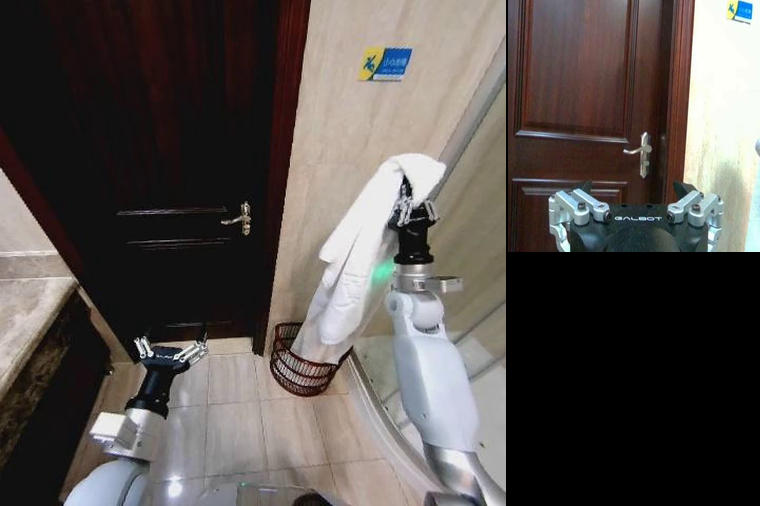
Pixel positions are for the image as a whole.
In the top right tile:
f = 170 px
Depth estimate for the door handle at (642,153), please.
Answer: 0.72 m.
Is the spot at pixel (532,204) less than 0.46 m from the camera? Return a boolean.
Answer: False
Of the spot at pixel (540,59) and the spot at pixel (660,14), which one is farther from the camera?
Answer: The spot at pixel (660,14).
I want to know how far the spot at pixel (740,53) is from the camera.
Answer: 0.73 m.
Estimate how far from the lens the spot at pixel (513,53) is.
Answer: 0.60 m.
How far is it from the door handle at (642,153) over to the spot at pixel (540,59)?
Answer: 0.49 m.
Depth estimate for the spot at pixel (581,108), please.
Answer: 0.67 m.
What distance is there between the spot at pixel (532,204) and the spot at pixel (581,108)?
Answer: 0.34 m.
